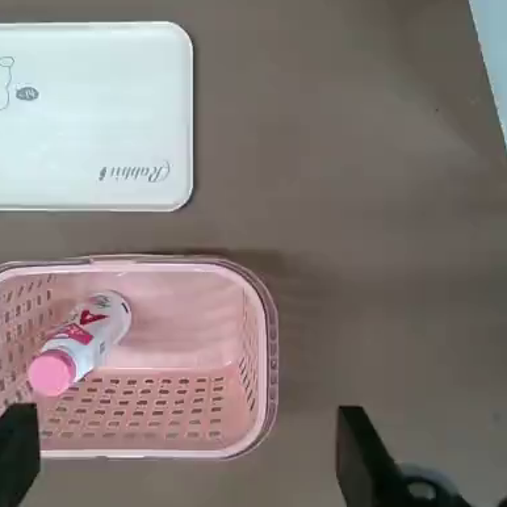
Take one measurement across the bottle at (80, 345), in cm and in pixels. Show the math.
Actual size ~ 5.4 cm
Edge pixels: (59, 327), (100, 363)
Size in the image = sqrt((100 - 59)**2 + (363 - 327)**2) = 55 px
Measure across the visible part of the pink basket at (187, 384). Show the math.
Actual size ~ 20.1 cm
Edge pixels: (120, 256), (120, 456)
Size in the image = 456 - 256 = 200 px
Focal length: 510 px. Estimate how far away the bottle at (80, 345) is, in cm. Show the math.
Distance from the camera = focal length * actual size / size in the image = 510 * 5.4 / 55 = 50.1 cm
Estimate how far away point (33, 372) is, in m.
0.457
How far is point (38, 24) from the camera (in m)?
0.603
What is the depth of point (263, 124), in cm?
61.2
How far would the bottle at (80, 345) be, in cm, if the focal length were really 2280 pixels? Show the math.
Distance from the camera = focal length * actual size / size in the image = 2280 * 5.4 / 55 = 223.9 cm
